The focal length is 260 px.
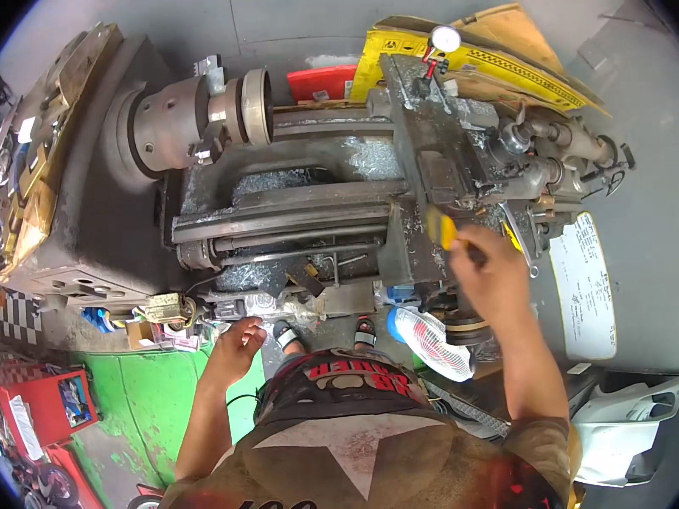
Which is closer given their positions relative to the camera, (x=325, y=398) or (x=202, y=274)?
(x=325, y=398)

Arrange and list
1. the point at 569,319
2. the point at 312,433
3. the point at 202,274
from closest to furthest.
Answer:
the point at 312,433 → the point at 202,274 → the point at 569,319

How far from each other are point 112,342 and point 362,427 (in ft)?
5.82

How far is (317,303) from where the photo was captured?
1.15 m

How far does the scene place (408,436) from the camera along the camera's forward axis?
204mm

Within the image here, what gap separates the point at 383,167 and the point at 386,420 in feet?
1.79

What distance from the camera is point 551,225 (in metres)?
0.73

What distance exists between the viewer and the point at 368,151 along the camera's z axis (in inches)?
24.45

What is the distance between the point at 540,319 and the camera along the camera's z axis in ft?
3.20

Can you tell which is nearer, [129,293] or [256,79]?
[256,79]

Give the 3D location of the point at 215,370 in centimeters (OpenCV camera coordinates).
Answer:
(-19.8, 18.3, 35.1)

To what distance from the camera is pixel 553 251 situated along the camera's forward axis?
877 mm

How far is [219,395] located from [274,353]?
1.02 meters

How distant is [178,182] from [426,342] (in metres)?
0.96

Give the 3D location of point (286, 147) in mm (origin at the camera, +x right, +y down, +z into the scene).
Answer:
(-143, -290, 653)

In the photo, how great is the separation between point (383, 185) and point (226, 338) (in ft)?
1.43

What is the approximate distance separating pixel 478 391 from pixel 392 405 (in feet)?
2.61

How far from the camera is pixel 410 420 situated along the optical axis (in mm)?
231

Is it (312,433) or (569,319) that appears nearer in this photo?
(312,433)

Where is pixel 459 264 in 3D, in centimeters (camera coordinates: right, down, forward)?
(14.1, 1.2, 28.4)

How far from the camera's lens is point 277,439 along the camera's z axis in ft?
0.68

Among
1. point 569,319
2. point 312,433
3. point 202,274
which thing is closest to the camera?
point 312,433

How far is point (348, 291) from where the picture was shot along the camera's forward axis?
41.27 inches
